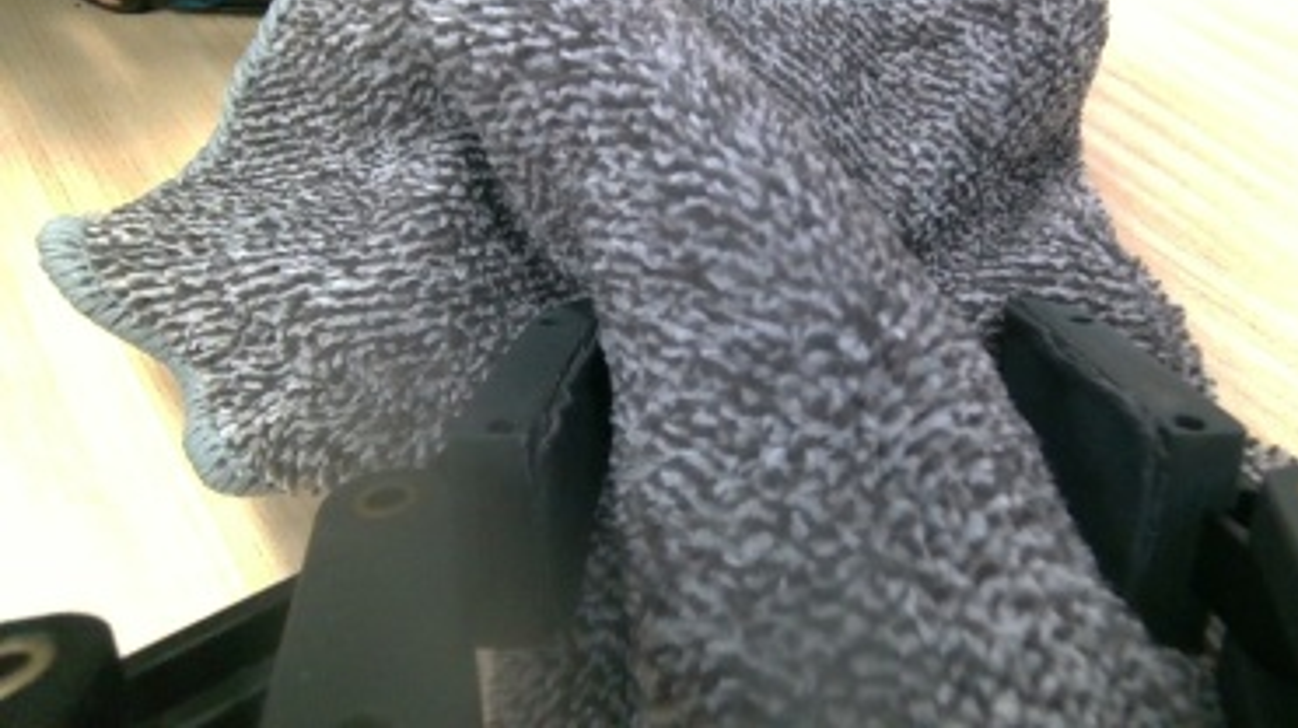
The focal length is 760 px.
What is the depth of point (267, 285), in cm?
9.4
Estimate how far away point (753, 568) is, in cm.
6.4
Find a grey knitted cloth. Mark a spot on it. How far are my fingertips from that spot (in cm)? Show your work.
Where the fingertips would meet: at (800, 351), depth ≈ 11.2 cm
Grey knitted cloth: at (547, 120), depth ≈ 8.4 cm
Ahead = object depth − fingertip depth = 8.4 − 11.2 = -2.8 cm
Right of the fingertips ≈ -3.0 cm
Down from the fingertips ≈ -2.7 cm
Total distance = √(ahead² + right² + down²) = √((-2.8)² + (-3.0)² + (-2.7)²) = 4.9 cm
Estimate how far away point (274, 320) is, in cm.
9.3
